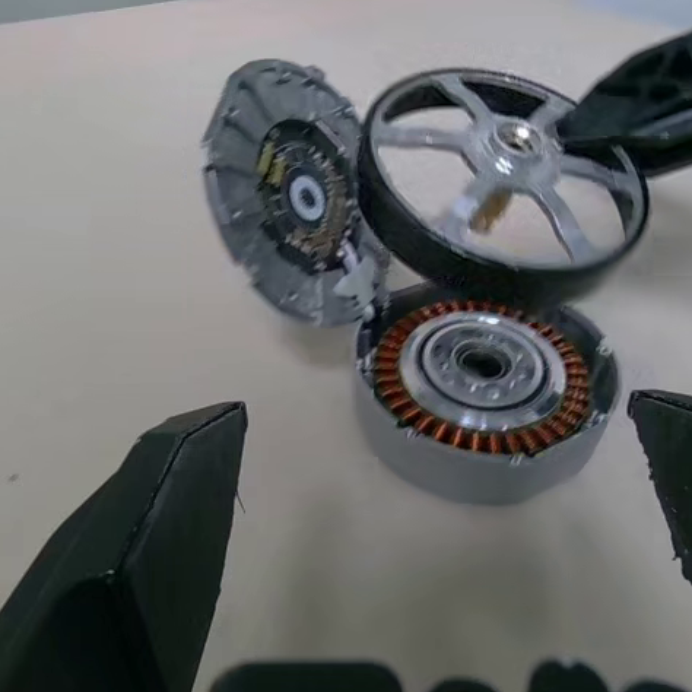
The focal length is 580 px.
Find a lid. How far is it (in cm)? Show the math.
Position in the image: (281, 137)
Endpoints: (261, 60), (320, 325)
Size in the image = sqrt((320 - 261)**2 + (325 - 60)**2) = 271 px
True size ~ 8.0 cm
Distance = focal length * true size / size in the image = 580 * 8.0 / 271 = 17.1 cm
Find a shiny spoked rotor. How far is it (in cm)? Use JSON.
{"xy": [511, 149], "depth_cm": 15.2}
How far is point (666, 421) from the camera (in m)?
0.095
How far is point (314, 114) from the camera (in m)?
0.186
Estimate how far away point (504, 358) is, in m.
0.187
